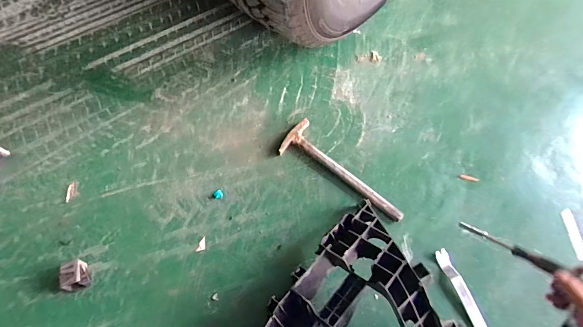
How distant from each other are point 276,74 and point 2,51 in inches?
26.85

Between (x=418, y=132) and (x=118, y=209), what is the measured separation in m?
0.684

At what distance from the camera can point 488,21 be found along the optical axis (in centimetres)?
93.2

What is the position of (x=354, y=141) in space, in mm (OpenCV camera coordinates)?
(144, -51, 831)

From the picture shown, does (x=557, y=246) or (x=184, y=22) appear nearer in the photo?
(x=557, y=246)

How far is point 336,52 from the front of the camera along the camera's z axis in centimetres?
92.2

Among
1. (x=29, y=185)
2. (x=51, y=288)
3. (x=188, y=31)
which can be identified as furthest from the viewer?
(x=188, y=31)

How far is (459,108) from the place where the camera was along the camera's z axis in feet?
2.891

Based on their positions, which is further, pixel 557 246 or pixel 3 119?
pixel 3 119

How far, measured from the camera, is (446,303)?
0.704 metres

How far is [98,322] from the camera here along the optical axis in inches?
27.53

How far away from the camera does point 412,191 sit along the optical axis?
2.604 feet

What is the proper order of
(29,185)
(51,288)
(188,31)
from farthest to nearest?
(188,31) > (29,185) > (51,288)

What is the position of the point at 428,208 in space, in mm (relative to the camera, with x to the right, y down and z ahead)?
(290, 96, 776)

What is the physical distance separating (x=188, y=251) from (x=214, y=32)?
0.548 metres

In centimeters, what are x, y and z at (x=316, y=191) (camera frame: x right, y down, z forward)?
(5.5, 6.1, 79.2)

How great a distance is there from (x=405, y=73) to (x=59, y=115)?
83.5cm

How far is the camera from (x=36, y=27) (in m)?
0.934

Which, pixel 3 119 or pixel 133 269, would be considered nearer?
pixel 133 269

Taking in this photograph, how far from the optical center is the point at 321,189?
2.616ft

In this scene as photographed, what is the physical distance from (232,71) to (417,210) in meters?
0.540

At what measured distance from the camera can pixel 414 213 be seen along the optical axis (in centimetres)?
77.1

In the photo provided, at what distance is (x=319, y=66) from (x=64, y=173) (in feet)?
2.083
